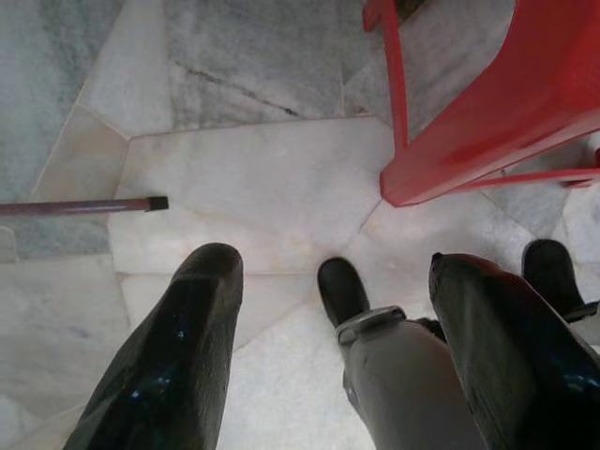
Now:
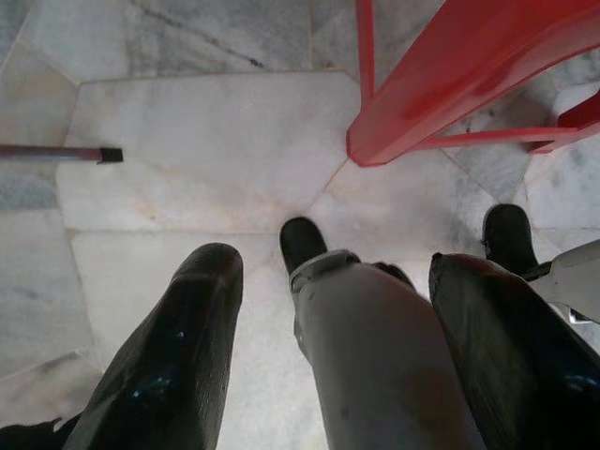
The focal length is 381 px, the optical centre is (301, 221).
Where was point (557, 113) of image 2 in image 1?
[593, 148]
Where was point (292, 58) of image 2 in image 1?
[325, 106]
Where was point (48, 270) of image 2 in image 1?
[99, 311]
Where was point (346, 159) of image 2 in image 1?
[380, 200]
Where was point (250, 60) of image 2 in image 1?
[285, 109]
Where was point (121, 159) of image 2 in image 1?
[167, 207]
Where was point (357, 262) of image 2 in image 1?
[402, 315]
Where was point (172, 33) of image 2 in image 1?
[213, 88]
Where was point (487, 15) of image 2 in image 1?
[521, 94]
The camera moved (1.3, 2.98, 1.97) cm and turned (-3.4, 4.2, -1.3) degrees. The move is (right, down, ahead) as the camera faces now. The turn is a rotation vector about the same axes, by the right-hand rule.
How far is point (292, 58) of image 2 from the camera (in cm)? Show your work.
Match in image 1: (325, 106)
Lens distortion: small
Without the rotation = (325, 106) rotated by (3.4, -4.2, 1.3) degrees = (300, 81)
Disparity in y = 81 − 58 = 23 px
Pixels from centre = 81 − 221 = -140 px
Depth = (focal length × move down − pixels from centre × move ahead) ÷ disparity = (381 × 2.98 − (-140) × 1.97) ÷ 23 = (1135.38 − (-275.8)) ÷ 23 = 1411.18 ÷ 23 = 61.4 cm
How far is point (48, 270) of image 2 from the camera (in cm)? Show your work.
Match in image 1: (99, 311)
Lens distortion: small
Without the rotation = (99, 311) rotated by (3.4, -4.2, 1.3) degrees = (63, 286)
Disparity in y = 286 − 270 = 16 px
Pixels from centre = 286 − 221 = 65 px
Depth = (focal length × move down − pixels from centre × move ahead) ÷ disparity = (381 × 2.98 − 65 × 1.97) ÷ 16 = (1135.38 − 128.05) ÷ 16 = 1007.33 ÷ 16 = 63.0 cm
